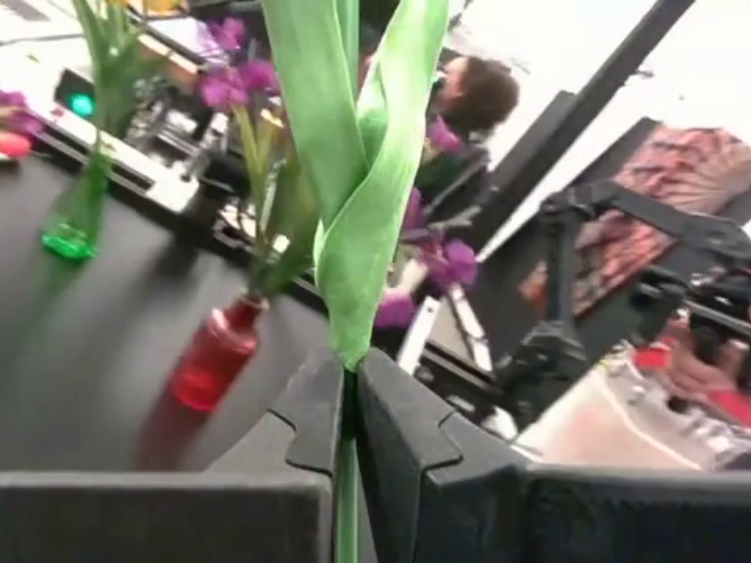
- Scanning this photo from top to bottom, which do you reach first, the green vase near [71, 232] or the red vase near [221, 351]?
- the green vase
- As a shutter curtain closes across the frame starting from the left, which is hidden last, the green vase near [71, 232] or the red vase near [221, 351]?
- the red vase
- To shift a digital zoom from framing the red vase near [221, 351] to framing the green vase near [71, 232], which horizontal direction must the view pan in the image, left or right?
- left
